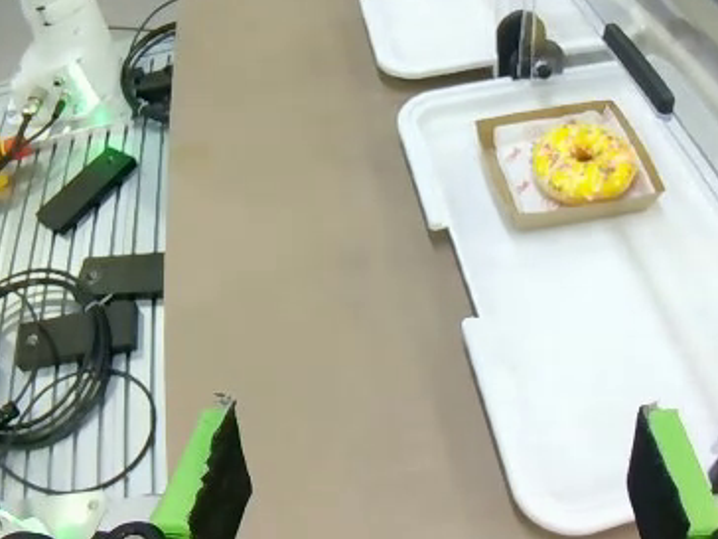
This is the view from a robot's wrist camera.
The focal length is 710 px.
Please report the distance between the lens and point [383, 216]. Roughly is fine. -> 64 centimeters
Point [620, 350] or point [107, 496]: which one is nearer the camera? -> point [620, 350]
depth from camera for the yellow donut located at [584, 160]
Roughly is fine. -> 62 centimeters
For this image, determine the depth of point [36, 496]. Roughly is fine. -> 66 centimeters
